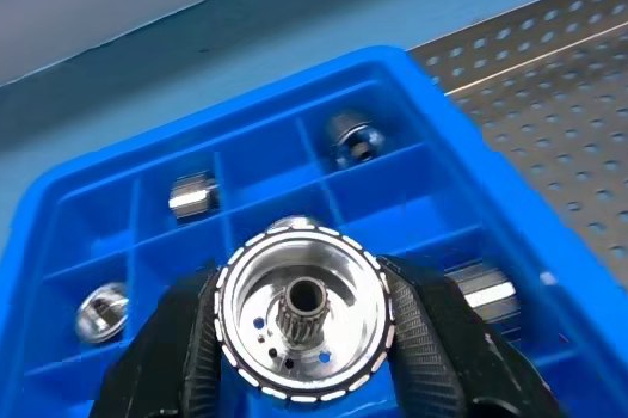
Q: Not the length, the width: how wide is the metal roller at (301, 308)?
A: 3.5 centimeters, roughly.
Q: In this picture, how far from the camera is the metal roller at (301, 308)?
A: Maybe 9.2 centimeters.
